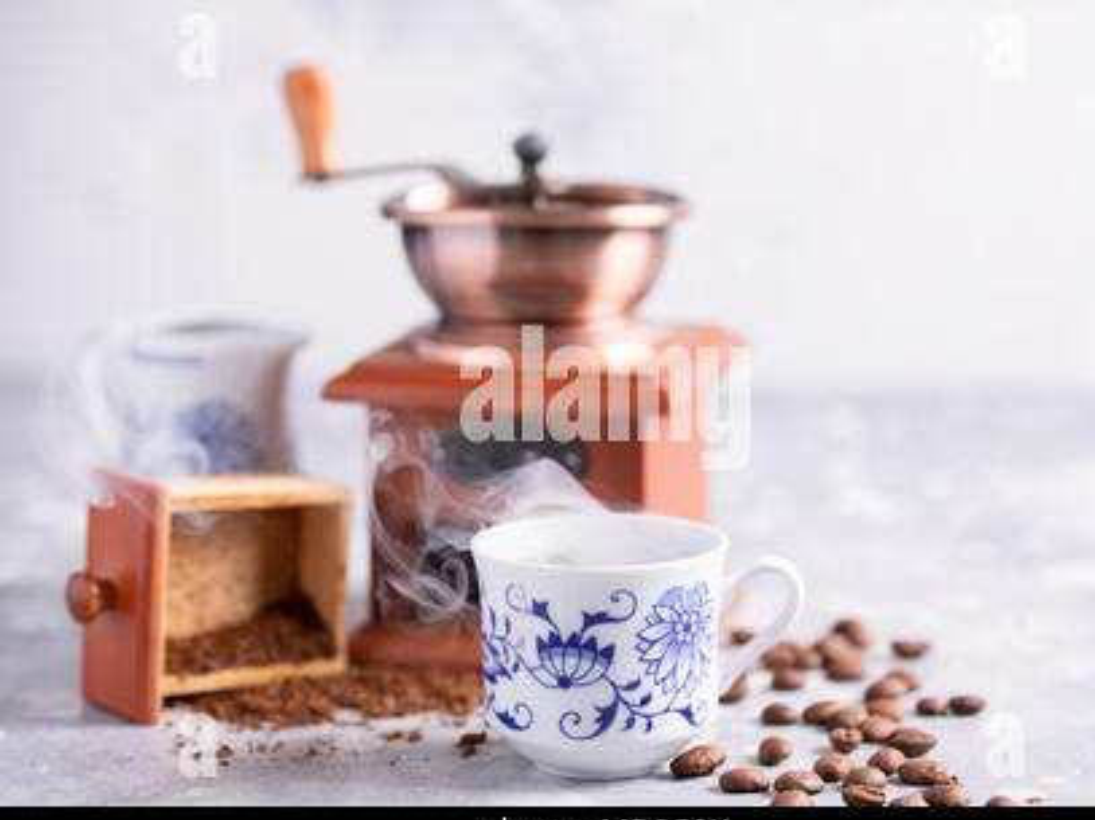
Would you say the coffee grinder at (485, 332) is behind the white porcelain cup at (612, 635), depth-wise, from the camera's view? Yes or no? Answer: Yes.
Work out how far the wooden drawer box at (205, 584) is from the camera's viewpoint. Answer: 828 millimetres or so.
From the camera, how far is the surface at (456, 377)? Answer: Estimated at 841 millimetres.
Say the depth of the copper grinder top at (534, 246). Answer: About 850 millimetres from the camera.
